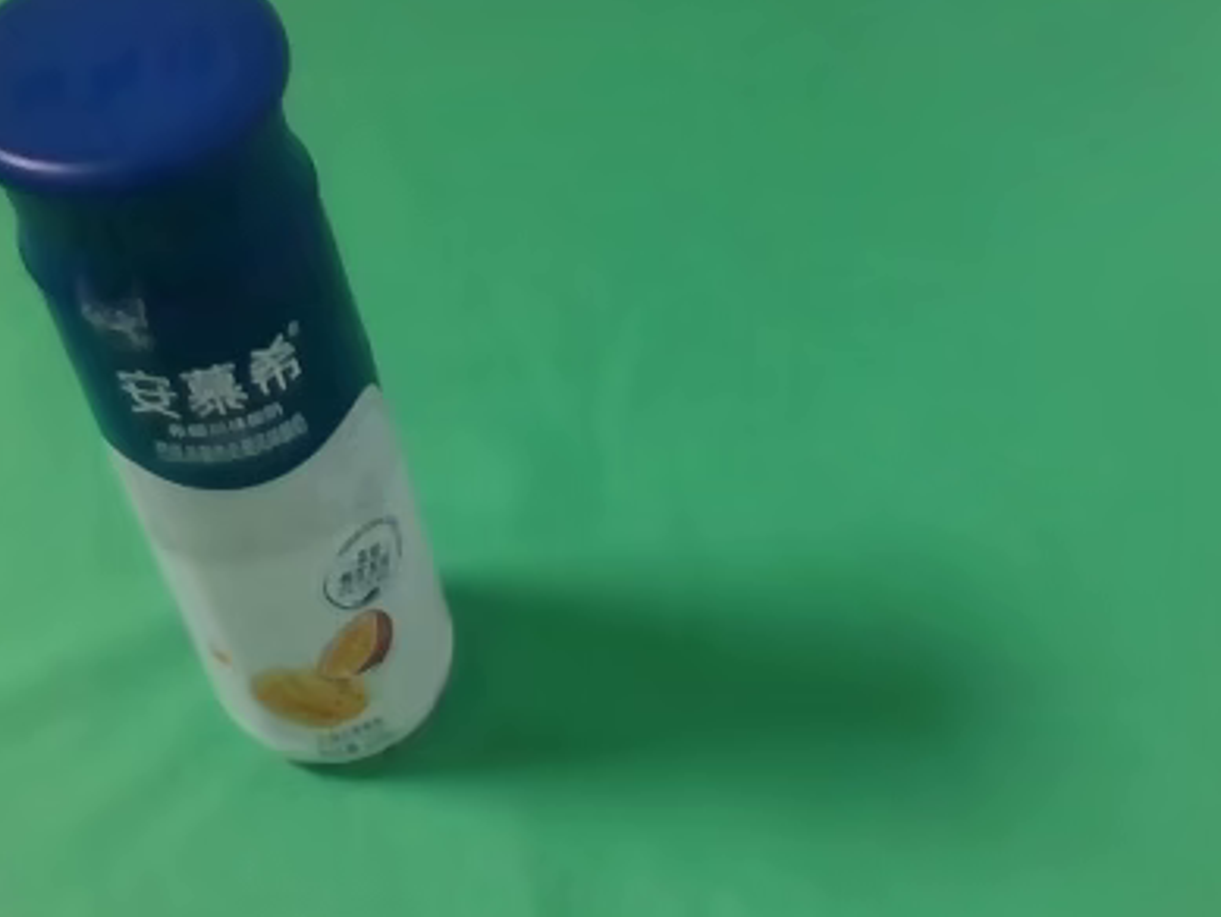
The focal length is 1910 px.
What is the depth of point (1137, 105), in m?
0.533
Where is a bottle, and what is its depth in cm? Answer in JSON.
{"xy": [114, 92], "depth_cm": 27.2}
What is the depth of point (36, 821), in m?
0.404
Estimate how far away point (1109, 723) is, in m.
0.407
